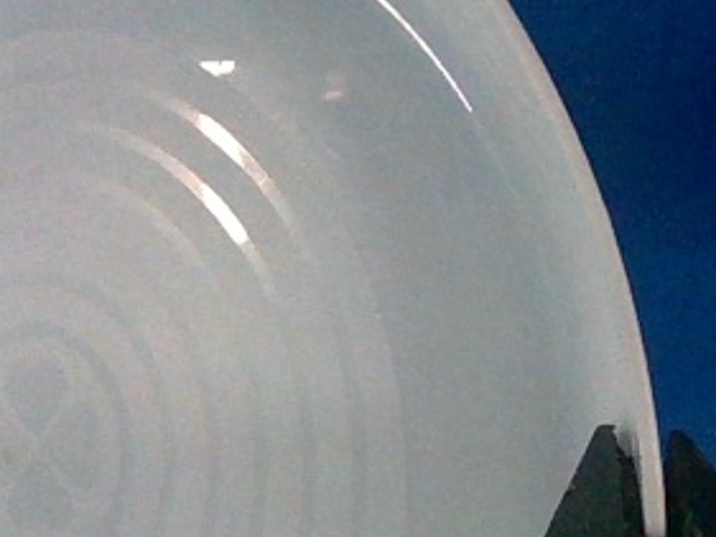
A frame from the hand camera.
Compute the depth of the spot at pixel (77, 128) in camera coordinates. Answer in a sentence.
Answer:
The spot at pixel (77, 128) sits about 144mm away.
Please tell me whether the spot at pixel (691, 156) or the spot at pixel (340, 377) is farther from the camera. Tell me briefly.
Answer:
Looks like the spot at pixel (691, 156).
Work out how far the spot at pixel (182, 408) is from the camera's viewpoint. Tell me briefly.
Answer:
Estimated at 133mm.
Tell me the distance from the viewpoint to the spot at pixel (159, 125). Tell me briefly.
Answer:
Looks like 137mm.
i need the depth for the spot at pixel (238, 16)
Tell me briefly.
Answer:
About 128mm.
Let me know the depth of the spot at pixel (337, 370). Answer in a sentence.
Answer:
It's roughly 122mm from the lens.
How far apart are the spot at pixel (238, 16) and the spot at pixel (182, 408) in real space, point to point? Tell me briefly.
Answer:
roughly 49mm
